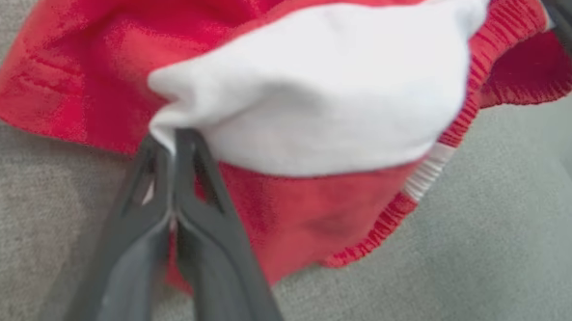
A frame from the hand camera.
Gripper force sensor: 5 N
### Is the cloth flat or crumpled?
The cloth is crumpled and bunched up.

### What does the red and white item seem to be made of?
It seems to be made of soft fabric.

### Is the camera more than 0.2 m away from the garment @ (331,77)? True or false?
false

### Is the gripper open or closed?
The gripper is closed, pinching the white part of the cloth.

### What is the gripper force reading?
5 N

